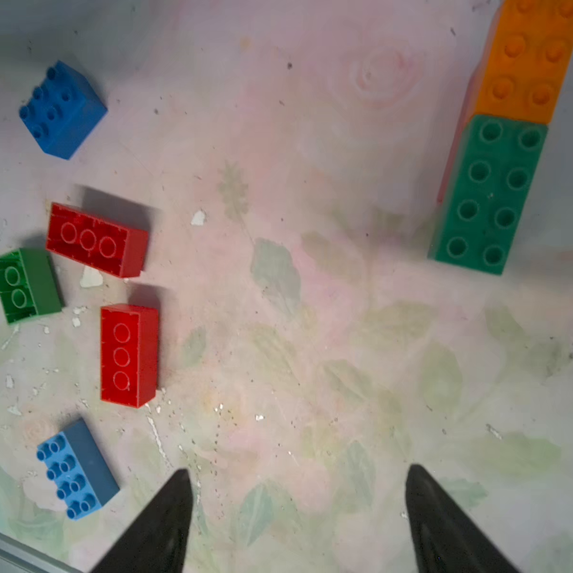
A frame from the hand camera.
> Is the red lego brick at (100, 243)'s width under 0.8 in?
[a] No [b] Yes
[a]
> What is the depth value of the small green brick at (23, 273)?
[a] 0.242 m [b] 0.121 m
[a]
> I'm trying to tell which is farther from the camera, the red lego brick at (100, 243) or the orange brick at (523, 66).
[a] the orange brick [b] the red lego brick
[b]
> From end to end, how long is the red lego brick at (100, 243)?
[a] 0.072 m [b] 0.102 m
[a]
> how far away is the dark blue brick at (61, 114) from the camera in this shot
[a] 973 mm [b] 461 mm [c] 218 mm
[c]
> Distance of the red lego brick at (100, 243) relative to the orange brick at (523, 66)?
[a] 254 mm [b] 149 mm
[a]
